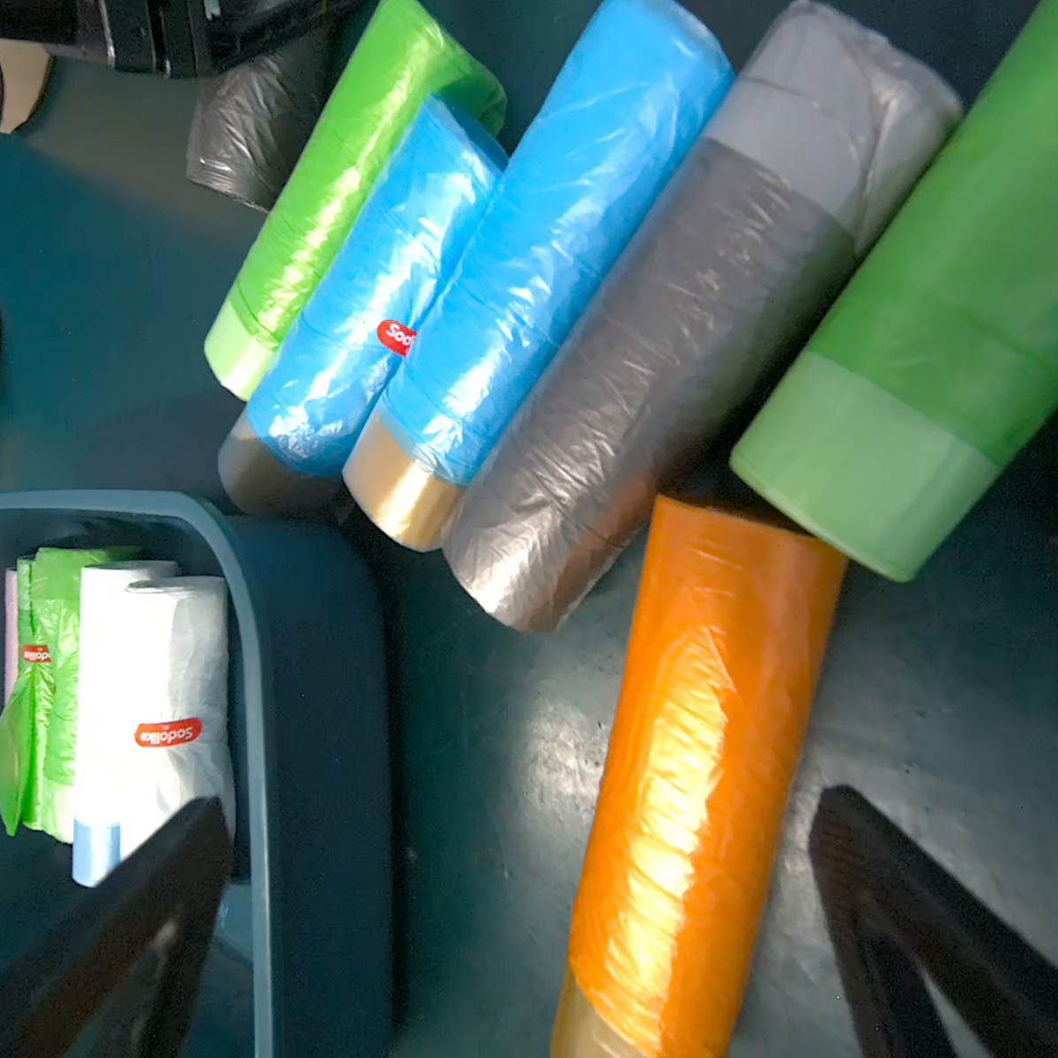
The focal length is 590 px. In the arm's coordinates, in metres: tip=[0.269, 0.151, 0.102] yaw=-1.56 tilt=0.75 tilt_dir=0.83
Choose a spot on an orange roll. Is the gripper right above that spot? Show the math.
Orange roll: at (738, 582)
Where the gripper would land: (647, 742)
Error right in the image ≈ 0.020 m
Error up in the image ≈ 0.037 m
Image right, in the arm's axes = (cos(yaw), sin(yaw)) = (cos(-1.56), sin(-1.56)) = (0.011, -1.000)
Image up, in the arm's axes = (-sin(yaw), cos(yaw)) = (1.000, 0.011)
Move = error right × image right + error up × image up = 0.020 × (0.011, -1.000) + 0.037 × (1.000, 0.011) = (0.037, -0.020) m
Target = tip + move = (0.269, 0.151) + (0.037, -0.020) = (0.306, 0.131) m
Length of the move = √(0.037² + (-0.020)²) = 0.042 m
Lined up (within 0.02 m)? 0.042 ≥ 0.02, so no
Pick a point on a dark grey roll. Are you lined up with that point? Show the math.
Dark grey roll: at (262, 100)
Where the gripper would land: (647, 742)
Error right in the image ≈ -0.155 m
Error up in the image ≈ 0.201 m
Image right, in the arm's axes = (cos(yaw), sin(yaw)) = (cos(-1.56), sin(-1.56)) = (0.011, -1.000)
Image up, in the arm's axes = (-sin(yaw), cos(yaw)) = (1.000, 0.011)
Move = error right × image right + error up × image up = -0.155 × (0.011, -1.000) + 0.201 × (1.000, 0.011) = (0.199, 0.157) m
Target = tip + move = (0.269, 0.151) + (0.199, 0.157) = (0.468, 0.308) m
Length of the move = √(0.199² + 0.157²) = 0.253 m
Lined up (within 0.02 m)? 0.253 ≥ 0.02, so no
